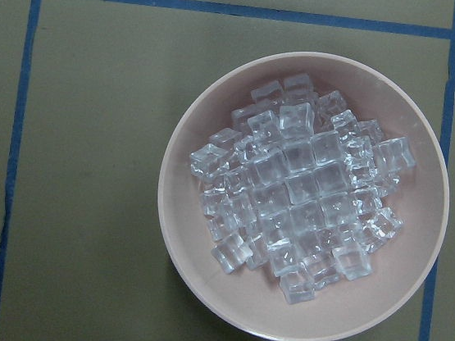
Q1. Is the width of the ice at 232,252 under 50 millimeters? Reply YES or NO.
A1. YES

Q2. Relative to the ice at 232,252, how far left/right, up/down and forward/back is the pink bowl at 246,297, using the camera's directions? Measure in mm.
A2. 12 right / 32 down / 14 back

